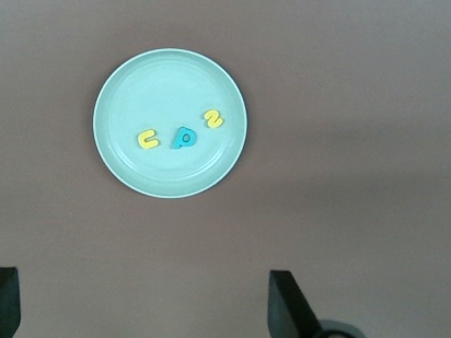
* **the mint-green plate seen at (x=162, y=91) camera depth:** 559 mm.
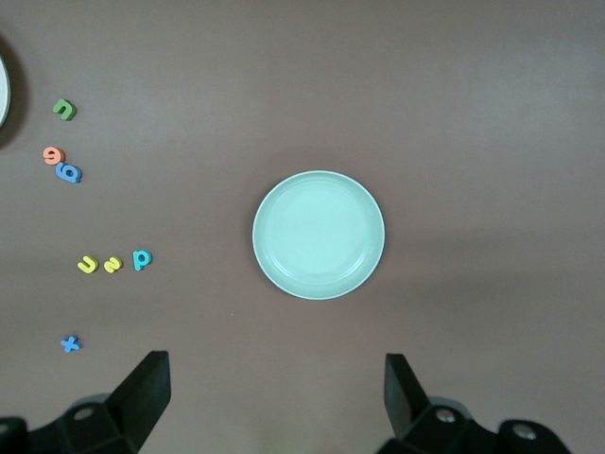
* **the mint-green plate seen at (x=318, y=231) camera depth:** 568 mm.
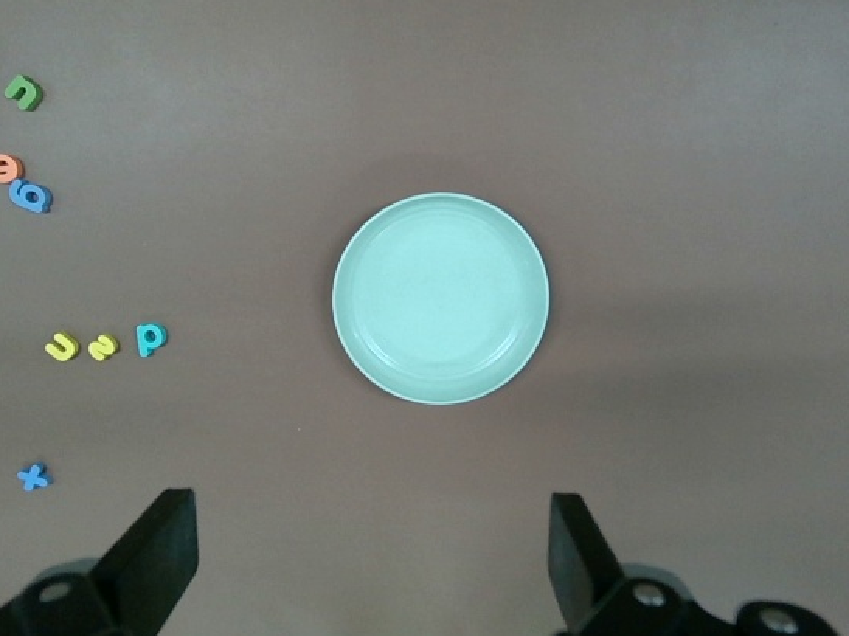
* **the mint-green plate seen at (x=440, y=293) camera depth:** 569 mm.
